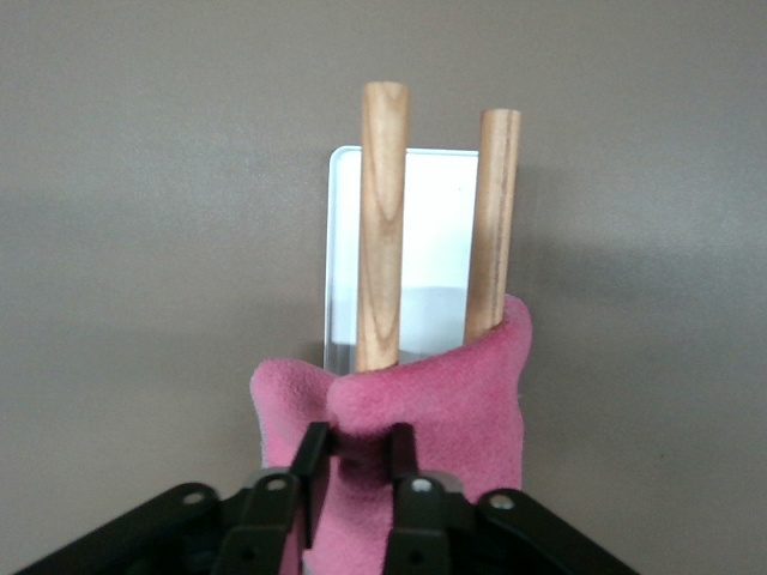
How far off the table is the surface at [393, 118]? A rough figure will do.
14 centimetres
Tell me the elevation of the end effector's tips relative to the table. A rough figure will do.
13 centimetres
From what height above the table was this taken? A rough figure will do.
28 centimetres
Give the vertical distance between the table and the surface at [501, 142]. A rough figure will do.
10 centimetres
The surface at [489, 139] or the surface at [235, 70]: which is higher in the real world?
The surface at [489, 139]
